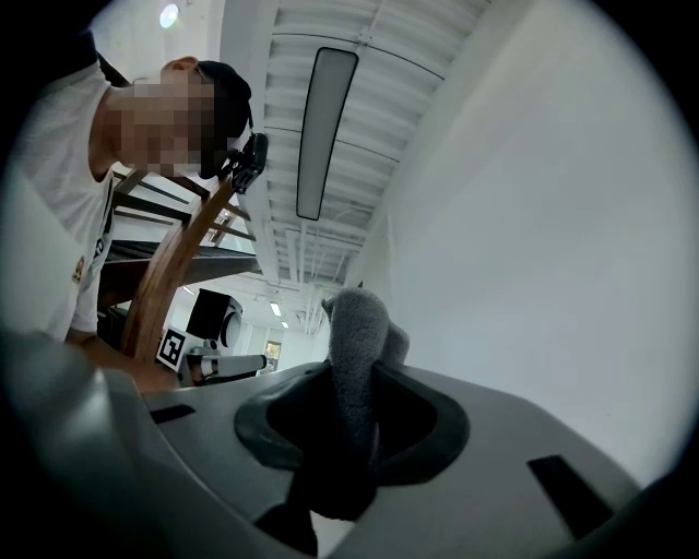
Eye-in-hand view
nearer the camera? the spot at pixel (399, 211) or the spot at pixel (311, 256)
Answer:
The spot at pixel (399, 211) is closer to the camera.
how far away is the spot at pixel (226, 348) from the spot at pixel (434, 135)
Answer:
roughly 289.1 centimeters
Report the depth value at the spot at pixel (326, 219).
Answer:
153.3 centimeters, roughly.
Tell me whether the spot at pixel (316, 161) is closer to the camera than the spot at pixel (434, 135). Yes or no?
Answer:
no
